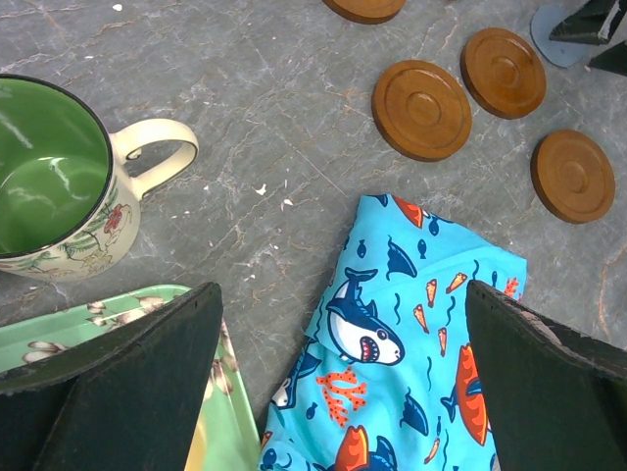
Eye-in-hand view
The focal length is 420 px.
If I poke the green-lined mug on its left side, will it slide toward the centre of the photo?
yes

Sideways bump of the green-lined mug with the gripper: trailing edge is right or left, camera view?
right

